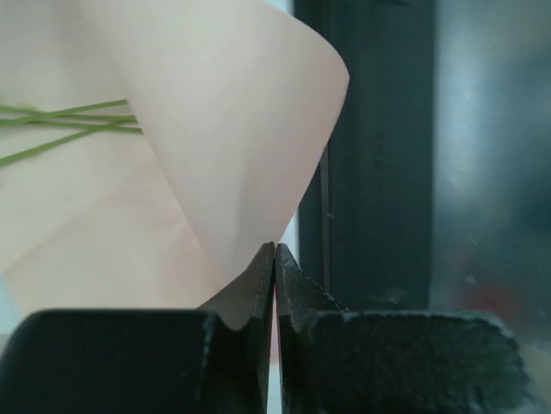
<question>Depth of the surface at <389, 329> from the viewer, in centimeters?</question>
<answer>It's roughly 3.2 cm from the lens.</answer>
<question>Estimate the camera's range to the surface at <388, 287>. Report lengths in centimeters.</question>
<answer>It's about 40.8 cm away.</answer>
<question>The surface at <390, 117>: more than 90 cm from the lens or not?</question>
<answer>no</answer>
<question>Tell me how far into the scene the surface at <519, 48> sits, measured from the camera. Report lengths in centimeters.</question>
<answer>That's 38.9 cm.</answer>
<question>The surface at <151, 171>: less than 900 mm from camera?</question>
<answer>yes</answer>
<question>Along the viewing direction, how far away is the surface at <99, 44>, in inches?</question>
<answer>The depth is 13.6 in.</answer>
